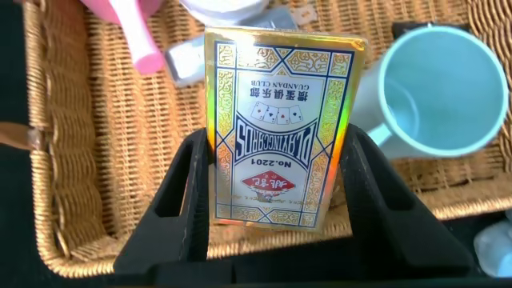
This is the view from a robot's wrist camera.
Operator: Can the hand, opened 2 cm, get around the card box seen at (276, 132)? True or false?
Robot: false
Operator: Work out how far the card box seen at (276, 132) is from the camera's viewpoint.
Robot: It's about 10.6 cm away.
